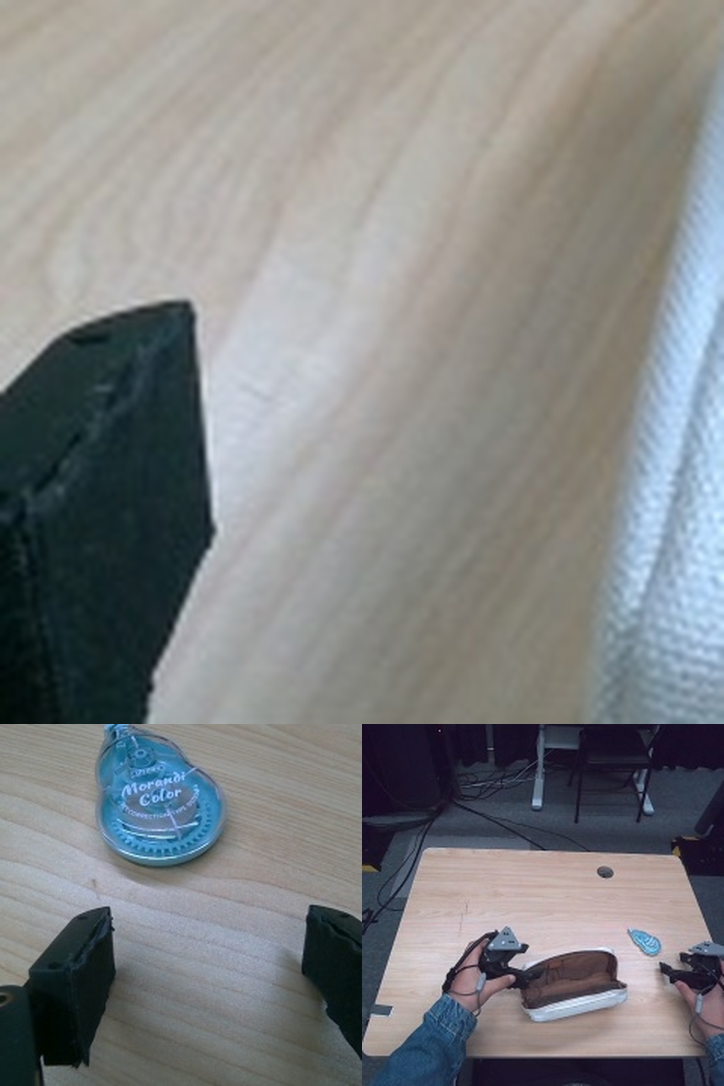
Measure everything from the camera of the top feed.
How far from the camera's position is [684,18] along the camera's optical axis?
0.276 meters

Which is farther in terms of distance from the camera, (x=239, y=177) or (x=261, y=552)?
(x=239, y=177)

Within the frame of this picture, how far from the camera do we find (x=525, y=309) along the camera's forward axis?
0.218m

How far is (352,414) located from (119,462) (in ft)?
0.374

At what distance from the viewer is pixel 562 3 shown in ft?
0.911

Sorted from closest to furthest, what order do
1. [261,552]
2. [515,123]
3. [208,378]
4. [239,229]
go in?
1. [261,552]
2. [208,378]
3. [239,229]
4. [515,123]

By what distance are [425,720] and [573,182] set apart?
0.121 metres

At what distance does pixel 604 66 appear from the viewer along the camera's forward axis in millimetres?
264

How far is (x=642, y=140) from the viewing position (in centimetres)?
24.8

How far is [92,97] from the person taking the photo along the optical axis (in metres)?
0.250

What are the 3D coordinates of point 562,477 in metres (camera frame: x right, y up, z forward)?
(0.035, -0.020, 0.195)

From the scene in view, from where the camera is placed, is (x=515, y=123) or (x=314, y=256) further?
(x=515, y=123)

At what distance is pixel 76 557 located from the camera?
0.267ft

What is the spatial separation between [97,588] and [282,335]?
12.9 centimetres

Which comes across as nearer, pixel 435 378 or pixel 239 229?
pixel 435 378

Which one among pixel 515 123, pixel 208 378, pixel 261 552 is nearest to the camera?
pixel 261 552

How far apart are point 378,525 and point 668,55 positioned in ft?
0.472

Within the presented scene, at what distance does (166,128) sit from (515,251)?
7.7 centimetres

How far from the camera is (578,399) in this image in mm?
206

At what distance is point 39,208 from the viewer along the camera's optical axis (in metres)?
0.231

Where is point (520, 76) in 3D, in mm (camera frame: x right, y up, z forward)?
(36, 64, 260)

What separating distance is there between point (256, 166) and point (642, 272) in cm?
8.1

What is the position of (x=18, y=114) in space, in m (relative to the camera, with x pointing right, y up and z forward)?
(-0.070, 0.051, 0.247)
